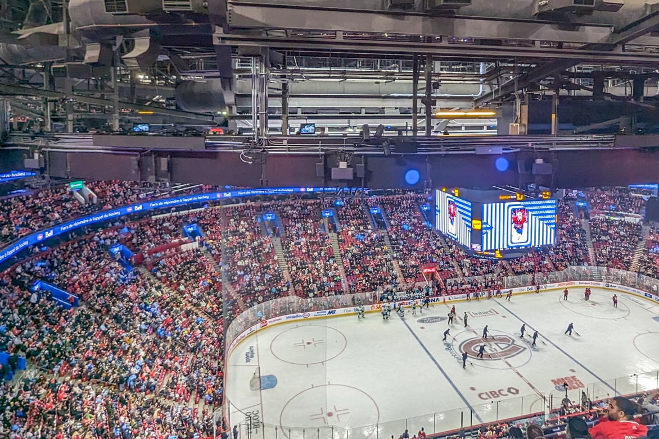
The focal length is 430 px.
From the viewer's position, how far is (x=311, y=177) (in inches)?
272

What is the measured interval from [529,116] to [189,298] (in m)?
18.8

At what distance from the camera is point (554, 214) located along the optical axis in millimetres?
16386

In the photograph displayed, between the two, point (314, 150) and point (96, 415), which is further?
point (96, 415)

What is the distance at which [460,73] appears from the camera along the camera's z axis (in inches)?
375

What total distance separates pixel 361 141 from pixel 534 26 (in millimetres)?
2921

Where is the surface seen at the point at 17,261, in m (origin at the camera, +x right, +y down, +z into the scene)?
(-13.52, 1.70, 19.92)

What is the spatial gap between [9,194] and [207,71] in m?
17.2

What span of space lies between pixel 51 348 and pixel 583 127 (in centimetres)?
1843

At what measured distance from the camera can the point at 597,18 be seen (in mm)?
5204

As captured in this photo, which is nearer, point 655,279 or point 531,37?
point 531,37

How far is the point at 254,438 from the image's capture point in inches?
578

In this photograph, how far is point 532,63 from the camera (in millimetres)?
7088

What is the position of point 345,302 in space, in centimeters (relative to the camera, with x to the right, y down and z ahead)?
(100, 445, 2405)

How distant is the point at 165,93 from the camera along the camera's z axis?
11.4 meters

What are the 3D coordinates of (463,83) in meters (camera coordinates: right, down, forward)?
(3.64, -3.70, 10.97)

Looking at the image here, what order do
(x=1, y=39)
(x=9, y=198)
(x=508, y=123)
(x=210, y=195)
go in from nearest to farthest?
(x=1, y=39)
(x=508, y=123)
(x=9, y=198)
(x=210, y=195)

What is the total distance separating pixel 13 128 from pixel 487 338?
19179mm

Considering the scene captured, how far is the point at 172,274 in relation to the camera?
2414cm

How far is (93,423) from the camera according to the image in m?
13.8

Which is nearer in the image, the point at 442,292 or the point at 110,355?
the point at 110,355

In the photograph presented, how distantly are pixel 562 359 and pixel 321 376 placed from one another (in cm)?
1025

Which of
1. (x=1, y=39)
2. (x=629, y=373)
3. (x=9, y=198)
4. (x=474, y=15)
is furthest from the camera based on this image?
(x=9, y=198)
